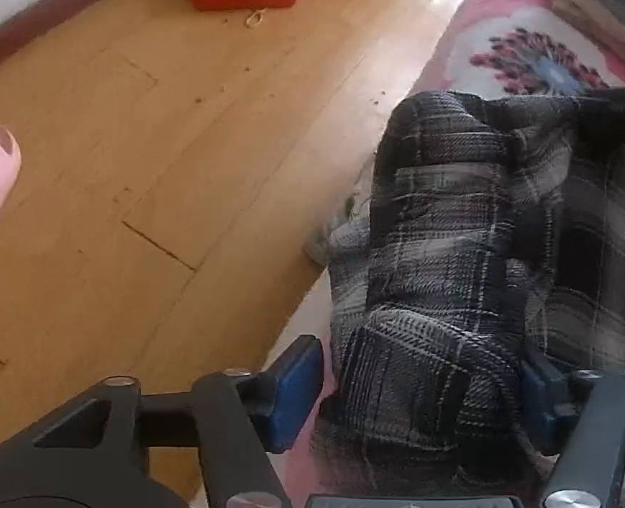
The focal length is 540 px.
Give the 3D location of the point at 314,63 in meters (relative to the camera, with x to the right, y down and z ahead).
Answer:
(-0.004, -0.362, 0.981)

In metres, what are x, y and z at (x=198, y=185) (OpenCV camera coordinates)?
(-0.163, -0.094, 0.742)

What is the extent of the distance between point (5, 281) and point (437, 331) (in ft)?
1.946

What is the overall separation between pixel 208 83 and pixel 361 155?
0.946ft

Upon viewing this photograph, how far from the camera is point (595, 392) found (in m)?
0.083

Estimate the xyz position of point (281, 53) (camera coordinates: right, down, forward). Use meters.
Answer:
(-0.067, -0.374, 0.961)

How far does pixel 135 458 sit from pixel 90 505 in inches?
0.59

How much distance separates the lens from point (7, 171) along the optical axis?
598mm

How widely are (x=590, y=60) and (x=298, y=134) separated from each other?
54.7 cm

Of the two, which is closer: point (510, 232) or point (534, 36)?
point (510, 232)

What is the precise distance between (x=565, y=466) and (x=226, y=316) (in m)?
0.610

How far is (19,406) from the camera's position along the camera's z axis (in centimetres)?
50.7

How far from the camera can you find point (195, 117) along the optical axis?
0.802m

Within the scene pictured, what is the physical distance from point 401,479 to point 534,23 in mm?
400

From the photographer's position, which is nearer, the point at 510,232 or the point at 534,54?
the point at 510,232

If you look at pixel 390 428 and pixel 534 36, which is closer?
pixel 390 428

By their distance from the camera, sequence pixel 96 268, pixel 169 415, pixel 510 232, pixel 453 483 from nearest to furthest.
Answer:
pixel 169 415, pixel 453 483, pixel 510 232, pixel 96 268

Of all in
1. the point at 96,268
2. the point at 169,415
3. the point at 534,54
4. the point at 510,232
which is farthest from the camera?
the point at 96,268

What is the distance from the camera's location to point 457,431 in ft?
0.397

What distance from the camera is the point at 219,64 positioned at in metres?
0.881

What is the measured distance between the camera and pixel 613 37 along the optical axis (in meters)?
0.408

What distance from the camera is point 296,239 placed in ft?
2.486

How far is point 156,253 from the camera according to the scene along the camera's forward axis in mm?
665
